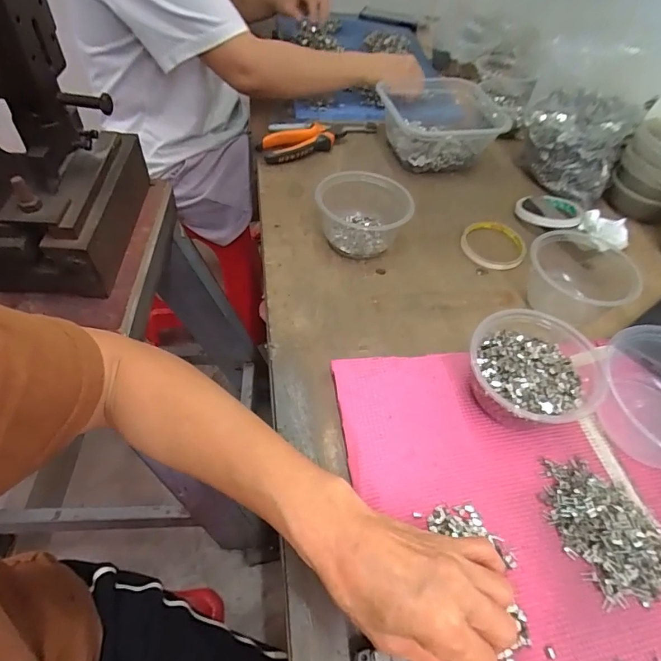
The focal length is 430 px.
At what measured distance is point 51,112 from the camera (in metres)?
0.441

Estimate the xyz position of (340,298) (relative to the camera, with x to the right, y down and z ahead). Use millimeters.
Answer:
(12, -36, 490)

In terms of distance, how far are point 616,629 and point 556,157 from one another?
57.1 cm

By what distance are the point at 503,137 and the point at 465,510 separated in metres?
0.633

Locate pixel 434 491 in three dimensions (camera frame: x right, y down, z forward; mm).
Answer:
(85, 131, 355)

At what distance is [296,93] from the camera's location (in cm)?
71.3

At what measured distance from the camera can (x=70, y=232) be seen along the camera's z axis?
453mm

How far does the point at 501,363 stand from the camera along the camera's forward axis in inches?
15.08

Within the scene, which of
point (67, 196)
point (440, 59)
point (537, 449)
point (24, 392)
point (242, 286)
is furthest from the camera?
point (242, 286)

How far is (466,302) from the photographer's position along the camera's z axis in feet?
1.658

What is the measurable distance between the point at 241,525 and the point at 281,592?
181mm

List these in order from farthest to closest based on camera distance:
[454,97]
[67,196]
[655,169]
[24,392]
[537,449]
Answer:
[454,97], [655,169], [67,196], [537,449], [24,392]

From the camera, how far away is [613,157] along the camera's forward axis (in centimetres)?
62.4

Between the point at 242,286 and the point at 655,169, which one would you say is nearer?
the point at 655,169

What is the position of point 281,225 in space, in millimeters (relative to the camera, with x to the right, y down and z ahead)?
(-63, -135, 560)

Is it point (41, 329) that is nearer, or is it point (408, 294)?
point (41, 329)

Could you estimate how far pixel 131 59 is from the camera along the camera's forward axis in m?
0.727

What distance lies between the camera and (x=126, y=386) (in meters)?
0.303

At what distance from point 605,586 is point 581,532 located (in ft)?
0.121

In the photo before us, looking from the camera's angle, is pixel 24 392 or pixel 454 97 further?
pixel 454 97

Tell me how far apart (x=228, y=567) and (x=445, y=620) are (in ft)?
2.760

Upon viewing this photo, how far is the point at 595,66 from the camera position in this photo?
0.574 metres

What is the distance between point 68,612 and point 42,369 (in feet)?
0.817
